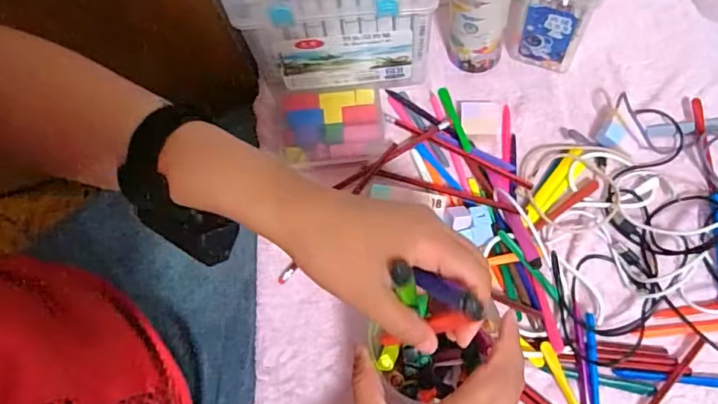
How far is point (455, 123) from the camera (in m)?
0.58
